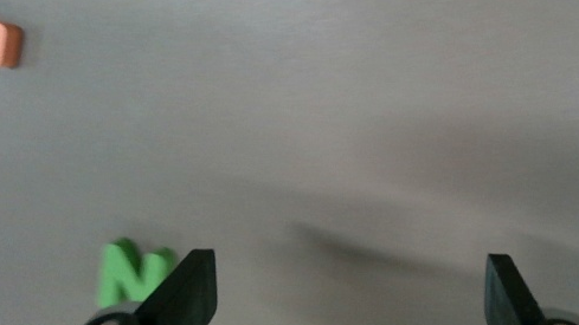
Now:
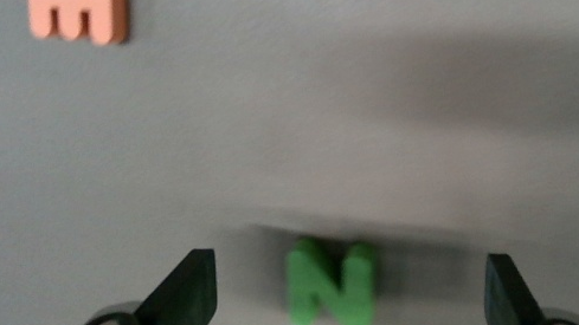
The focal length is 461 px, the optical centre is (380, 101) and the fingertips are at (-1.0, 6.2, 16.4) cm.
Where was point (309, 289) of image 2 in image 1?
[116, 277]
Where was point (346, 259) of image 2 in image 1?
[147, 255]
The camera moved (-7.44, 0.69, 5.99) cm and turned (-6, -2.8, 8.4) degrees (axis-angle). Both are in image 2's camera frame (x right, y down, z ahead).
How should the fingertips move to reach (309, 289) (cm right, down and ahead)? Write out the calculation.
Same point in image 1: (116, 277)
Lens distortion: small
With the camera's turn undone = (116, 277) rotated by (6, 2.8, -8.4) degrees = (177, 253)
Shift in x = 177 - 309 = -132 px
Pixels from centre = 177 - 380 = -203 px
Depth = (focal length * move right - pixels from centre * move ahead) / shift = (461 * (-7.44) - (-203) * 5.99) / (-132) = (-3429.84 - (-1215.97)) / (-132) = -2213.87 / (-132) = 16.8 cm
Right of the camera = (x - centre x) * depth / focal length = (309 - 380) * 16.8 / 461 = -2.6 cm
Down from the camera = (y - centre y) * depth / focal length = (289 - 101) * 16.8 / 461 = 6.9 cm
Offset = (right, down, depth) - fingertips = (-2.6, 6.9, 16.8) - (-1.0, 6.2, 16.4) = (-1.6, 0.7, 0.4) cm
Would closing now pinch that exact spot? yes
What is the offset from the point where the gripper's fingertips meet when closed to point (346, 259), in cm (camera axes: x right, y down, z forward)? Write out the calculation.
Same point in image 1: (147, 255)
Lens distortion: small
With the camera's turn undone = (147, 255) rotated by (6, 2.8, -8.4) degrees = (201, 229)
Shift in x = 201 - 346 = -145 px
Pixels from centre = 201 - 380 = -179 px
Depth = (focal length * move right - pixels from centre * move ahead) / shift = (461 * (-7.44) - (-179) * 5.99) / (-145) = (-3429.84 - (-1072.21)) / (-145) = -2357.63 / (-145) = 16.3 cm
Right of the camera = (x - centre x) * depth / focal length = (346 - 380) * 16.3 / 461 = -1.2 cm
Down from the camera = (y - centre y) * depth / focal length = (259 - 101) * 16.3 / 461 = 5.6 cm
Offset = (right, down, depth) - fingertips = (-1.2, 5.6, 16.3) - (-1.0, 6.2, 16.4) = (-0.2, -0.6, -0.1) cm
Would closing now pinch that exact spot? yes
